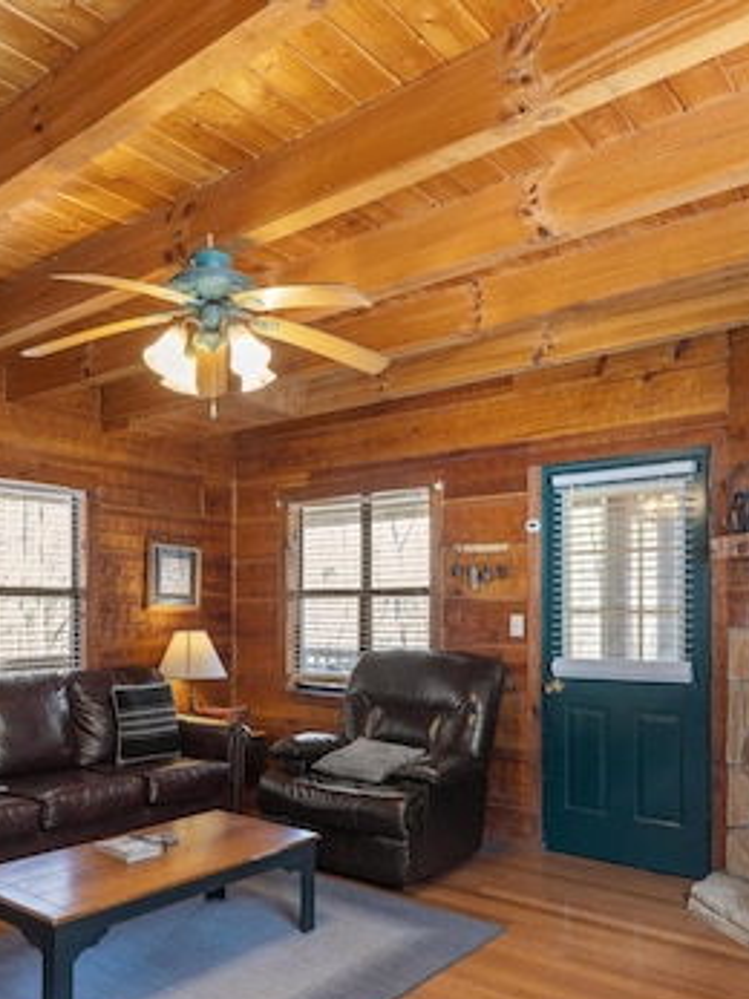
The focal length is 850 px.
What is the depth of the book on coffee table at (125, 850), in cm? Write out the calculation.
Edges: (96, 843), (164, 852)
Physical size ≈ 26.1 cm
Apparent size = √((164 − 96)² + (852 − 843)²) = 69 px
Depth = focal length × physical size / apparent size = 850 × 26.1 / 69 = 321.5 cm
